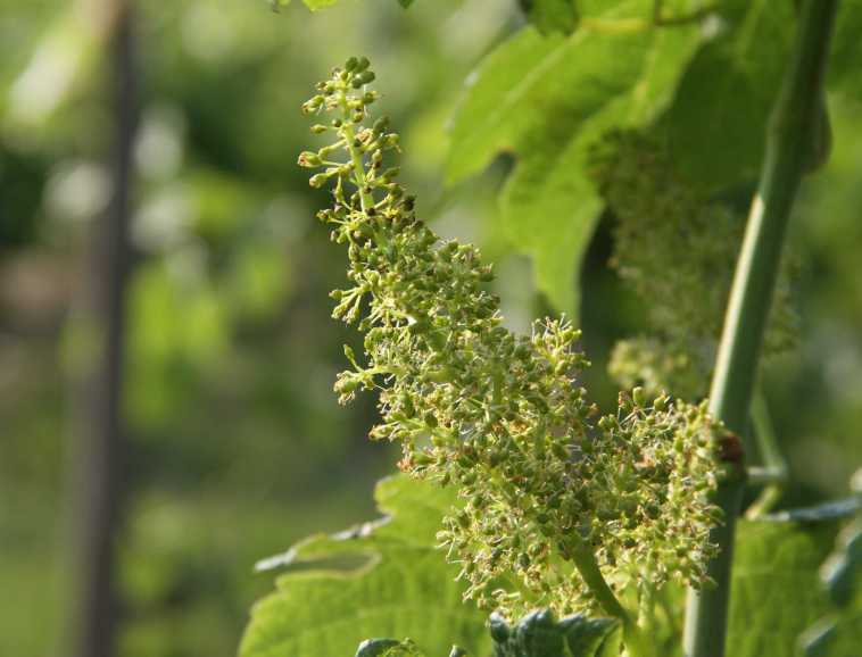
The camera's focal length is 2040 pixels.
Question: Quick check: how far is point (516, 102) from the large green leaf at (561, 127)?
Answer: 1.3 centimetres

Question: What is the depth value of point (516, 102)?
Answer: 44.7 centimetres

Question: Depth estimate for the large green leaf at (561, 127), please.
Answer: 45.4 centimetres

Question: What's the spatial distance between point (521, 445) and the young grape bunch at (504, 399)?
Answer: 0.8 centimetres

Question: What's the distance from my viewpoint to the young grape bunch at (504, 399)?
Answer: 32.3 centimetres

